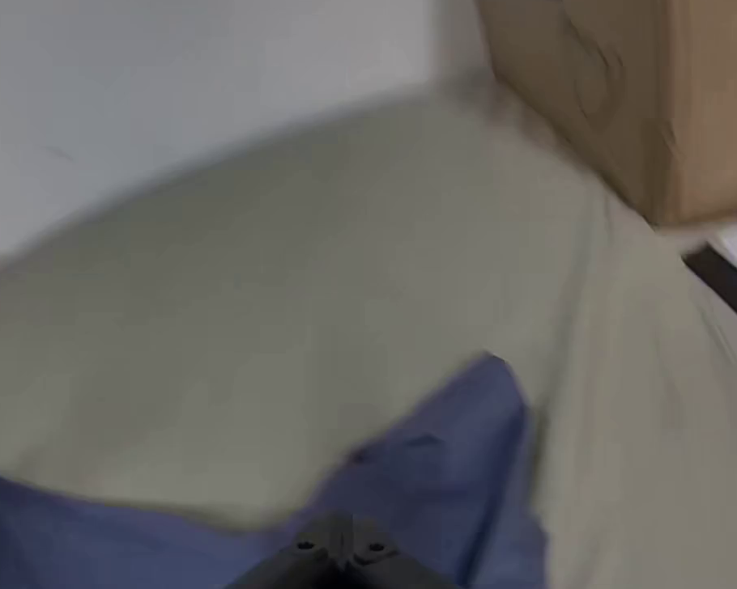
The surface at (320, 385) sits 0.346 meters from the camera.
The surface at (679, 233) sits 0.364 meters from the camera.
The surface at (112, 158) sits 0.872 meters from the camera.
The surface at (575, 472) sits 0.243 meters from the camera.
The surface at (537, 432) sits 0.270 meters from the camera.
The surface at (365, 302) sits 0.404 meters from the camera.
